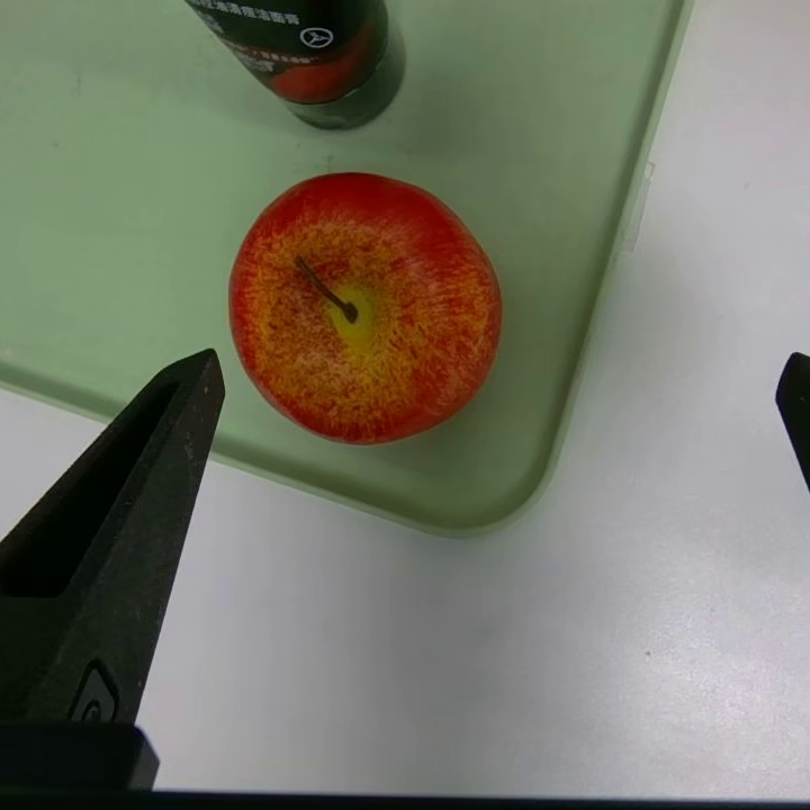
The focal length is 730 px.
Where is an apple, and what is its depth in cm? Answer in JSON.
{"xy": [366, 305], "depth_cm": 19.9}
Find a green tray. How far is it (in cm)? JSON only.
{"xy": [1, 164], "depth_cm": 29.3}
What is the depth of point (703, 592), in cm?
24.1
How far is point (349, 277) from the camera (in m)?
0.195
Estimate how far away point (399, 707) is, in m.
0.261
